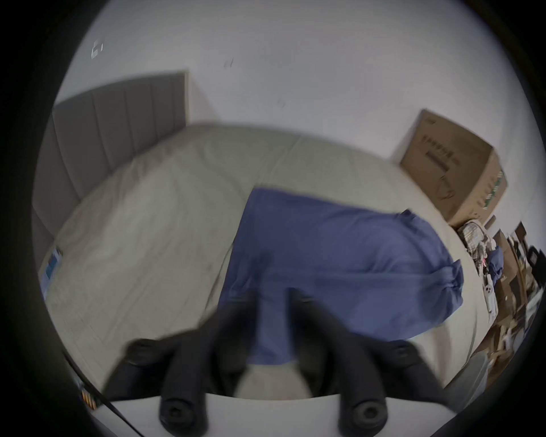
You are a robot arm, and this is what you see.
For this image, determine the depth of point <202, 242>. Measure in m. 0.274 m
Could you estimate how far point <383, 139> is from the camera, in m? 0.830 m
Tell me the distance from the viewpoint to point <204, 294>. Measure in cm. 20.8 cm
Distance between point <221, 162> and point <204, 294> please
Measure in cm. 43.6 cm
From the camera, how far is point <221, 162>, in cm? 50.9 cm
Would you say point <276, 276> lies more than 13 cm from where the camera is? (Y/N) Y
